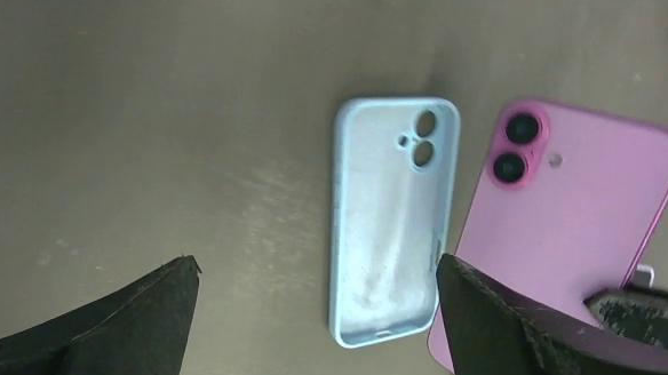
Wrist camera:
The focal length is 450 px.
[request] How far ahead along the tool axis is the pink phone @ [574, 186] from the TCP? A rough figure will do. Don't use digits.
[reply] Forty-six millimetres.
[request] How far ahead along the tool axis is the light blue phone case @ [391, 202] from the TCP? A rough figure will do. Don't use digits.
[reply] Ninety-five millimetres.
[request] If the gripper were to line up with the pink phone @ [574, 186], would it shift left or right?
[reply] Right.
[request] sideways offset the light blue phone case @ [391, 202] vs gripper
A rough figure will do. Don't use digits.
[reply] Right by forty-six millimetres.
